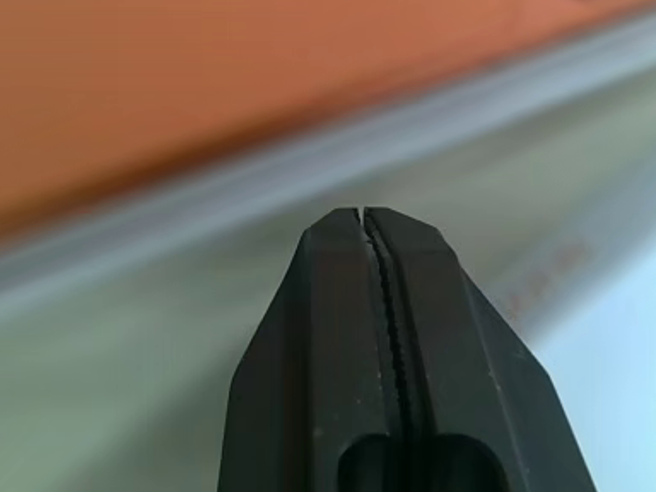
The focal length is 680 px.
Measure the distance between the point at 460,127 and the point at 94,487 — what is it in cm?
7.5

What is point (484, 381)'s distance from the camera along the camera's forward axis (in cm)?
6.4

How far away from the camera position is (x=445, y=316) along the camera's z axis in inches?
2.75

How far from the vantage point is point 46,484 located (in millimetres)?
95

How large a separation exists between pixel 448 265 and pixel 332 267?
1.3cm

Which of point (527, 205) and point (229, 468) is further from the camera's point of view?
point (527, 205)

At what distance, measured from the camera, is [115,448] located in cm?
9.6

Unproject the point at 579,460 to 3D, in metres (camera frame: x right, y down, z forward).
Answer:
(0.023, 0.019, 0.063)

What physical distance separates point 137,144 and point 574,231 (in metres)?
0.07

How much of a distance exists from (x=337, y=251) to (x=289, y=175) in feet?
0.07

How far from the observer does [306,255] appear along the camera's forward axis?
77 mm

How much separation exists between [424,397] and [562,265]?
0.06 metres

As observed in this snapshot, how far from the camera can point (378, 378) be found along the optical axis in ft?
0.21

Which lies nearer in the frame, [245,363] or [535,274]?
[245,363]

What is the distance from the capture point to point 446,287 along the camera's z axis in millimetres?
73

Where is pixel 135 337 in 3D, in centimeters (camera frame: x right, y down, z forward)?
(-2.6, 1.2, 9.3)

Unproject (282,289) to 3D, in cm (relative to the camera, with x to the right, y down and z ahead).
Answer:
(-0.5, 0.5, 7.8)

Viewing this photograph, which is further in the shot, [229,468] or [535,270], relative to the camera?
[535,270]

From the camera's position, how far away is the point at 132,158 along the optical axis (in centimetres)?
8.4

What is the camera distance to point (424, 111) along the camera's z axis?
10.0 centimetres

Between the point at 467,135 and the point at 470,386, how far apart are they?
5.2cm
